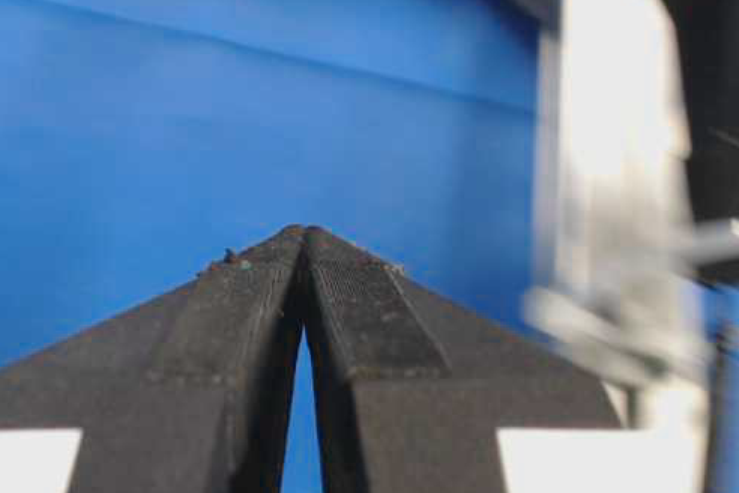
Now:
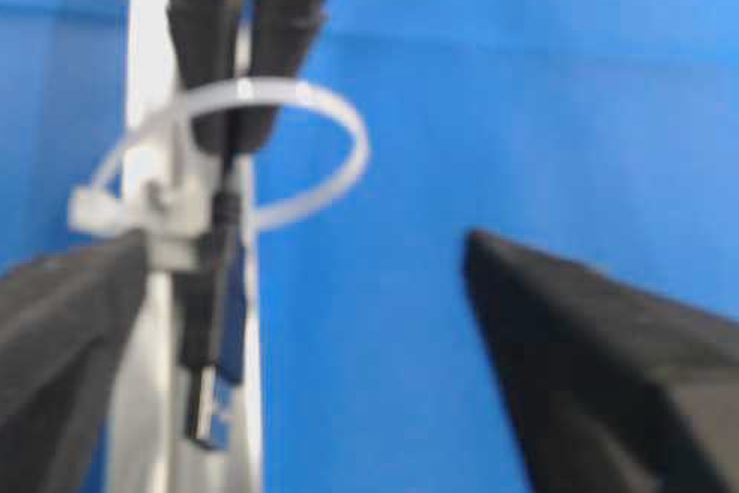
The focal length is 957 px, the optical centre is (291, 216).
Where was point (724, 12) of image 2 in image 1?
out of view
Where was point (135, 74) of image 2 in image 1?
[573, 180]
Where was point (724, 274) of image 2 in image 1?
out of view
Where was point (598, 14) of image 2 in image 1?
out of view
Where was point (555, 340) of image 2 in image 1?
on the gripper
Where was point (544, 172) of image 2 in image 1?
out of view
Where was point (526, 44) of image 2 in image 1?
out of view
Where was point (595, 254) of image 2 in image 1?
out of view
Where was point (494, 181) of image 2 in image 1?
out of view
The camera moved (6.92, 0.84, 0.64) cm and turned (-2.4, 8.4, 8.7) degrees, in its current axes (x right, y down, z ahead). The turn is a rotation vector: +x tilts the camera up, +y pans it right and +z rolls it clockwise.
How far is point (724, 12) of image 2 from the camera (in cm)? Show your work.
Same point in image 1: out of view, so can't triangulate
Depth by eye: about 32.1 cm
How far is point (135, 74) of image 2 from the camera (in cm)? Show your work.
Same point in image 1: (573, 180)
Lens distortion: small
Without the rotation = (573, 180) rotated by (2.4, -8.4, -8.7) degrees = (416, 111)
Parallax in x = 416 - 135 = 281 px
Pixels from centre = 416 - 291 = 125 px
Depth = (focal length * move right - pixels from centre * move ahead) / parallax = (957 * 6.92 - 125 * 0.64) / 281 = (6622.44 - 80) / 281 = 6542.44 / 281 = 23.3 cm
